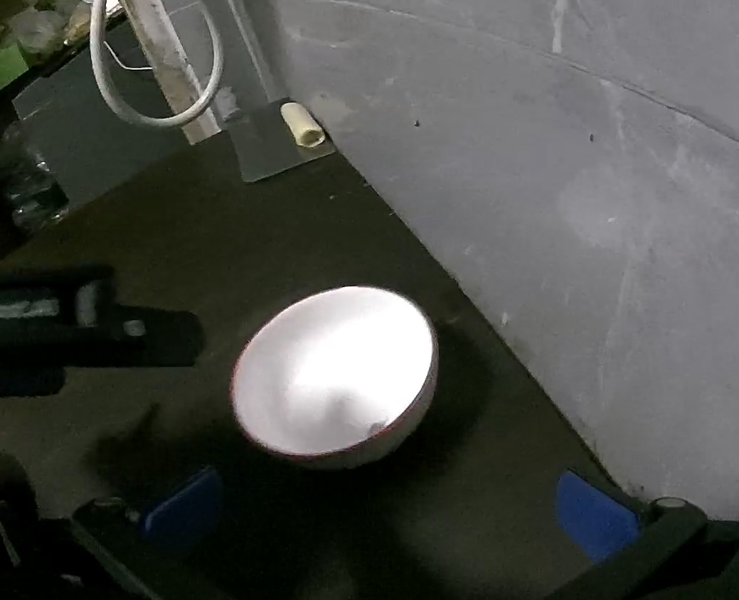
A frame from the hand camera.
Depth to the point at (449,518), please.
0.187 m.

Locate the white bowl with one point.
(336,375)

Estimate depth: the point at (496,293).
0.235 m.

